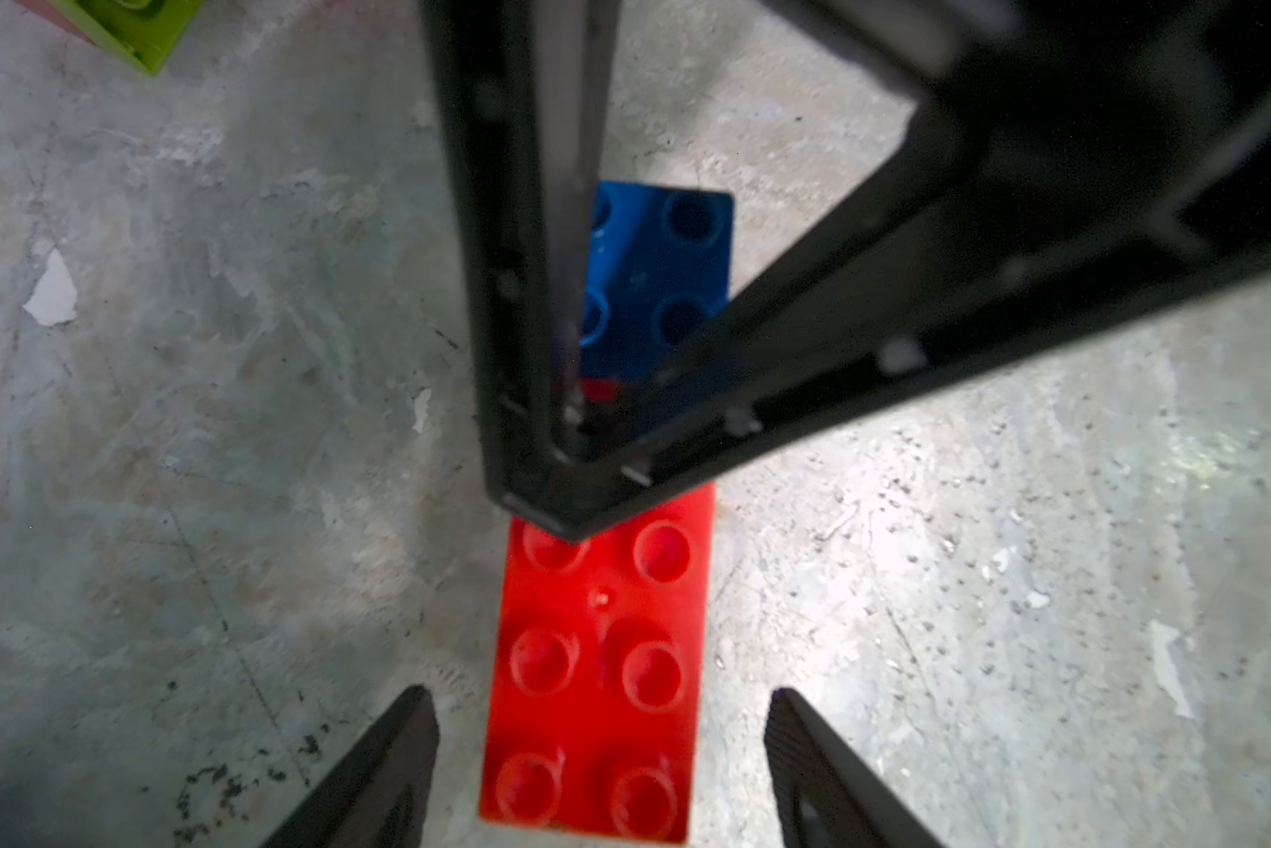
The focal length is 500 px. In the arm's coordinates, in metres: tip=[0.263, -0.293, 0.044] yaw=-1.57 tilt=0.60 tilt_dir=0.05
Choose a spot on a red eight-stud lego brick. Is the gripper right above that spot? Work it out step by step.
Red eight-stud lego brick: at (594, 735)
Where the gripper would land: (600, 701)
Error right in the picture: about 0.000 m
Error up in the picture: about 0.002 m
Picture right, in the arm's axes = (cos(yaw), sin(yaw)) = (cos(-1.57), sin(-1.57)) = (0.001, -1.000)
Picture up, in the arm's axes = (-sin(yaw), cos(yaw)) = (1.000, 0.001)
Move = error right * picture right + error up * picture up = 0.000 * (0.001, -1.000) + 0.002 * (1.000, 0.001) = (0.002, 0.000) m
Target = tip + move = (0.263, -0.293) + (0.002, 0.000) = (0.265, -0.293) m
Length of the move = sqrt(0.002^2 + 0.000^2) = 0.002 m
Lined up (within 0.02 m)? 0.002 < 0.02, so yes
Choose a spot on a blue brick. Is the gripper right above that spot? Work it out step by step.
Blue brick: at (659, 269)
Where the gripper would land: (600, 701)
Error right in the picture: about 0.011 m
Error up in the picture: about 0.070 m
Picture right, in the arm's axes = (cos(yaw), sin(yaw)) = (cos(-1.57), sin(-1.57)) = (0.001, -1.000)
Picture up, in the arm's axes = (-sin(yaw), cos(yaw)) = (1.000, 0.001)
Move = error right * picture right + error up * picture up = 0.011 * (0.001, -1.000) + 0.070 * (1.000, 0.001) = (0.070, -0.011) m
Target = tip + move = (0.263, -0.293) + (0.070, -0.011) = (0.333, -0.304) m
Length of the move = sqrt(0.070^2 + (-0.011)^2) = 0.071 m
Lined up (within 0.02 m)? 0.071 >= 0.02, so no
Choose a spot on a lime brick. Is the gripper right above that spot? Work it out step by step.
Lime brick: at (122, 4)
Where the gripper would land: (600, 701)
Error right in the picture: about -0.132 m
Error up in the picture: about 0.164 m
Picture right, in the arm's axes = (cos(yaw), sin(yaw)) = (cos(-1.57), sin(-1.57)) = (0.001, -1.000)
Picture up, in the arm's axes = (-sin(yaw), cos(yaw)) = (1.000, 0.001)
Move = error right * picture right + error up * picture up = -0.132 * (0.001, -1.000) + 0.164 * (1.000, 0.001) = (0.164, 0.132) m
Target = tip + move = (0.263, -0.293) + (0.164, 0.132) = (0.427, -0.161) m
Length of the move = sqrt(0.164^2 + 0.132^2) = 0.211 m
Lined up (within 0.02 m)? 0.211 >= 0.02, so no
